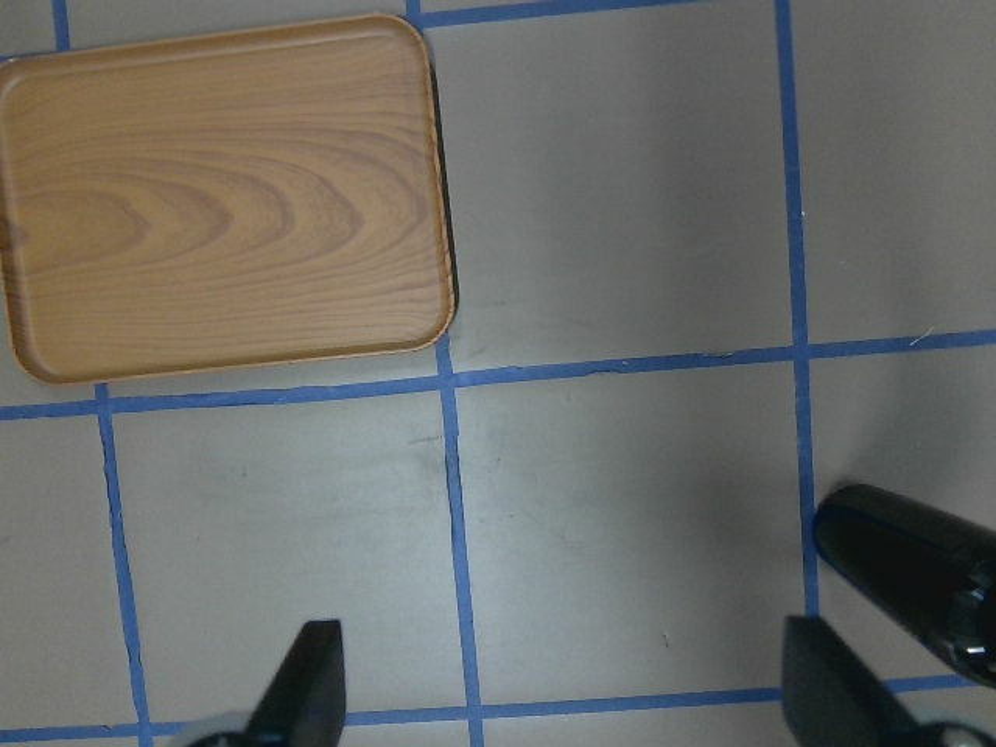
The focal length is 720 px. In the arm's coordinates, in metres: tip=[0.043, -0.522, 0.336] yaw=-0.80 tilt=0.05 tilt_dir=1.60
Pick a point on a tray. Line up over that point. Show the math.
Tray: pixel (223, 198)
Where the gripper would land: (540, 425)
Gap right in the picture ≈ -0.214 m
Gap up in the picture ≈ 0.158 m
Picture right, in the arm's axes = (cos(yaw), sin(yaw)) = (cos(-0.80), sin(-0.80)) = (0.697, -0.717)
Picture up, in the arm's axes = (-sin(yaw), cos(yaw)) = (0.717, 0.697)
Move = gap right * picture right + gap up * picture up = -0.214 * (0.697, -0.717) + 0.158 * (0.717, 0.697) = (-0.036, 0.264) m
Goal = tip + move = (0.043, -0.522) + (-0.036, 0.264) = (0.007, -0.258) m
Distance to move = sqrt((-0.036)^2 + 0.264^2) = 0.266 m
Lined up already (within 0.02 m)? 0.266 >= 0.02, so no
